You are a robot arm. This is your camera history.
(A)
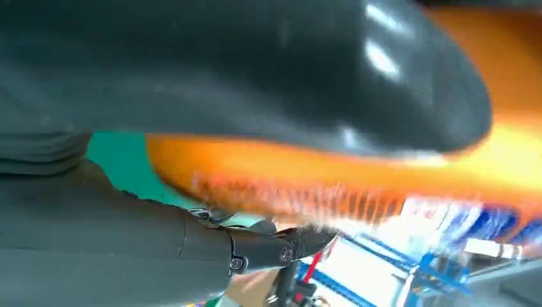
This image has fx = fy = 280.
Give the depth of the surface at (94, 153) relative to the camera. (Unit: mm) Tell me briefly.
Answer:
Its depth is about 289 millimeters.
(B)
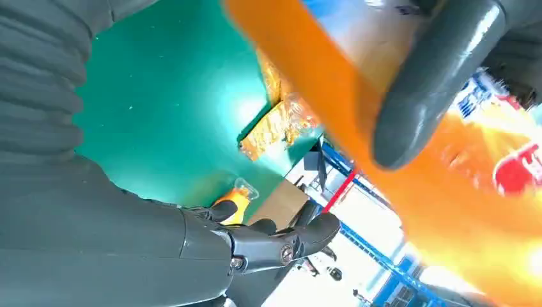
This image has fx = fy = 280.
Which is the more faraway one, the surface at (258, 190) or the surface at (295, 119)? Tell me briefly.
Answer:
The surface at (258, 190) is further.
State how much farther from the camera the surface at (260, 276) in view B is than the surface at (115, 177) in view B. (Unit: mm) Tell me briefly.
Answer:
By about 857 millimeters.
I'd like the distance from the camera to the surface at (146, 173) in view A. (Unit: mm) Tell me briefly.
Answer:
The depth is 367 millimeters.
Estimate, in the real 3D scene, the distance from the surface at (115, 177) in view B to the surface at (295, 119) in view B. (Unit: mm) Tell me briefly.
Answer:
Around 442 millimeters.
